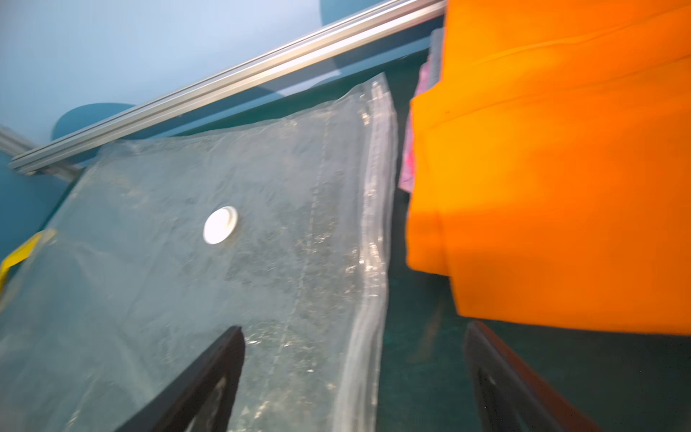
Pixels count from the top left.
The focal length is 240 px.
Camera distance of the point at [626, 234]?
0.121 m
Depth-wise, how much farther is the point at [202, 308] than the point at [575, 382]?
0.135 m
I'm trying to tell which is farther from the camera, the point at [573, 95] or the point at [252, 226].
the point at [252, 226]
